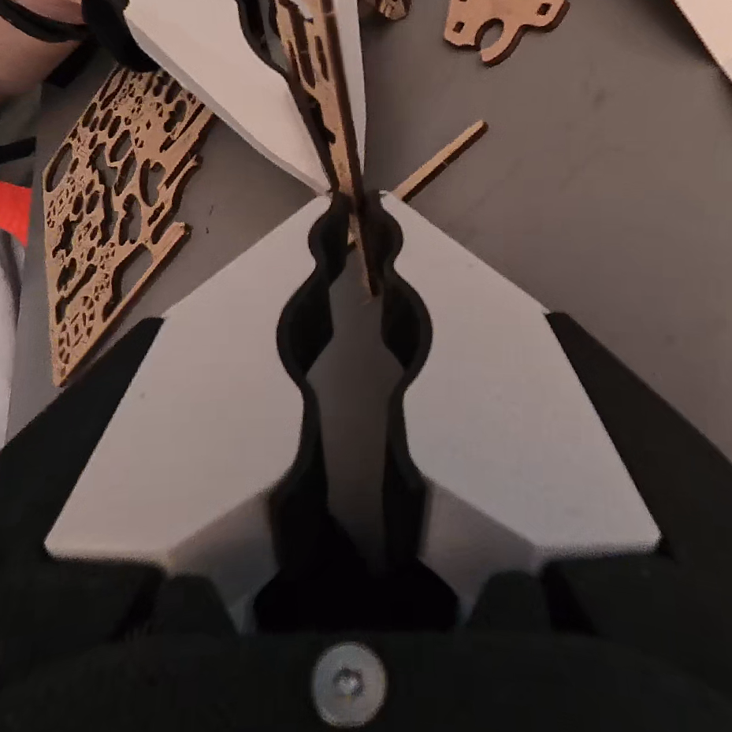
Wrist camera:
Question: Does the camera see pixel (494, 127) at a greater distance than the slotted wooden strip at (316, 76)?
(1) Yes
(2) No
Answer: 1

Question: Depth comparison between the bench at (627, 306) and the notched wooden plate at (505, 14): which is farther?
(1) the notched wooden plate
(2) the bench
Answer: 1

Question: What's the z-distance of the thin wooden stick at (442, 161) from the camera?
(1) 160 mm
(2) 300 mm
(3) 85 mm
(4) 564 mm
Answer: 1

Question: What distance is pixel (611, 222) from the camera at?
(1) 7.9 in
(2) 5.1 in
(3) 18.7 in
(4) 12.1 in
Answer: 2

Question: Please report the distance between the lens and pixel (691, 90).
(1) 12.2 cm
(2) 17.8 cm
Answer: 1

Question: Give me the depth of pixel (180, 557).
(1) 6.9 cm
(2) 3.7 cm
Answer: 1

